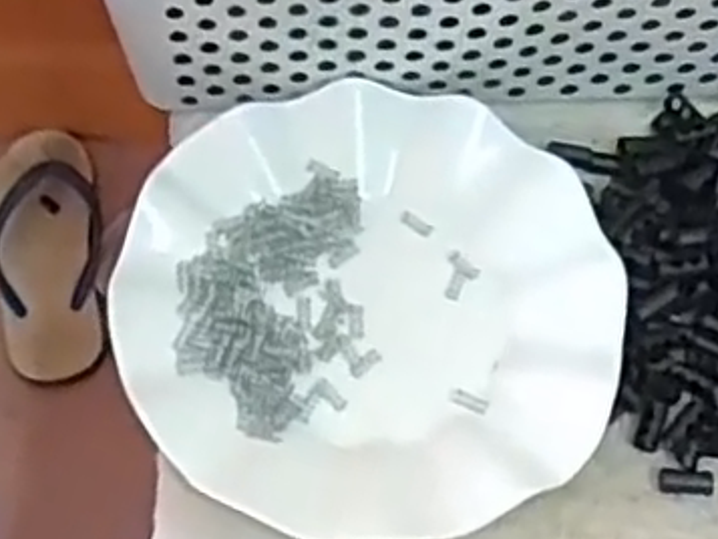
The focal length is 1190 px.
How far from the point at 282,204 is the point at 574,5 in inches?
5.28

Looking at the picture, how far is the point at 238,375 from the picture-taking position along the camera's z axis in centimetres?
43.5

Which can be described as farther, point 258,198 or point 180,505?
point 258,198

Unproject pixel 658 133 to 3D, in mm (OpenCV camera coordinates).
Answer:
(124, -56, 495)

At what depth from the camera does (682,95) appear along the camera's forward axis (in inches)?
19.70

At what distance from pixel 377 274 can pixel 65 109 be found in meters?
0.63

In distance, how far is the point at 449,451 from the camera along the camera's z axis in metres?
0.43

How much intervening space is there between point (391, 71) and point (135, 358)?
152mm

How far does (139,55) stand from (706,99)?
0.23 m

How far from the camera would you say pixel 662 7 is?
1.473 feet

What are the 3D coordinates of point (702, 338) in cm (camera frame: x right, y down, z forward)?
(12.9, 2.6, 44.8)

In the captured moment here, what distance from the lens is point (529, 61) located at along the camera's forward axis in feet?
1.57

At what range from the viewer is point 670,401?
0.44 m

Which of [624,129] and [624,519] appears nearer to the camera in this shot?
[624,519]

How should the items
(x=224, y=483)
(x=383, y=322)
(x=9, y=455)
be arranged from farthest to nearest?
(x=9, y=455) → (x=383, y=322) → (x=224, y=483)

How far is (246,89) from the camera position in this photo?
48.1cm

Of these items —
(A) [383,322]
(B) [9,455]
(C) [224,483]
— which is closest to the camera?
(C) [224,483]

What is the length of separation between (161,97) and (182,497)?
16.7cm

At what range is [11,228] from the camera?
99.1 cm

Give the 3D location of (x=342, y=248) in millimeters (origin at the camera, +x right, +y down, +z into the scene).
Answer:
(-6, -8, 467)

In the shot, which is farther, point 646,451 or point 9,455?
point 9,455

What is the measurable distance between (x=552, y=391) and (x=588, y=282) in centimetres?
4.5

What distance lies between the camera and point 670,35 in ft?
1.52
